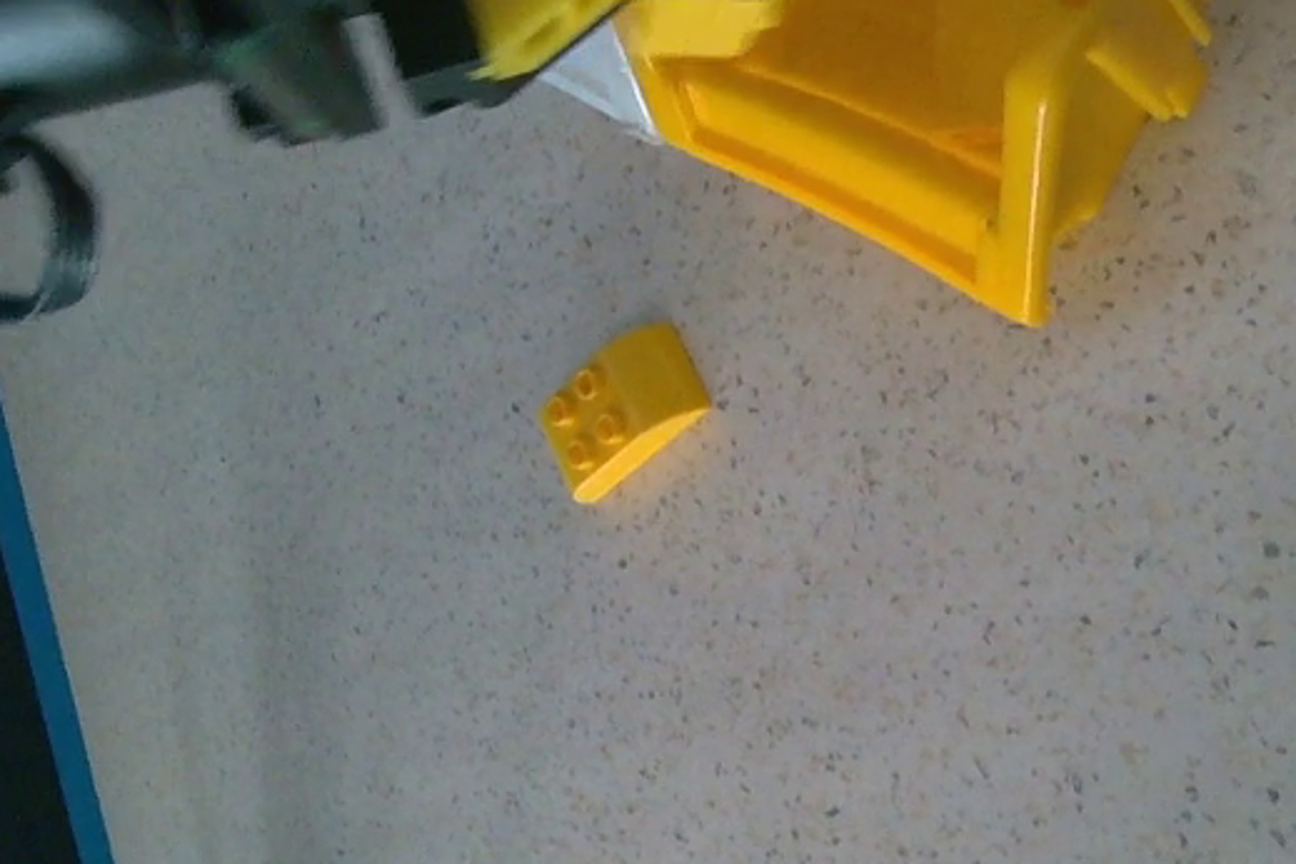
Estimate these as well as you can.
how big is the yellow lego at 638,395 lengthwise
Roughly is fine. Reply in plain English.

5 cm.

How far into the scene is the yellow lego at 638,395, counting from the camera? Roughly is fine. Reply in plain English.

30 cm, roughly.

What's the yellow lego at 638,395's width? Roughly is fine. Reply in plain English.

It's about 3 cm across.

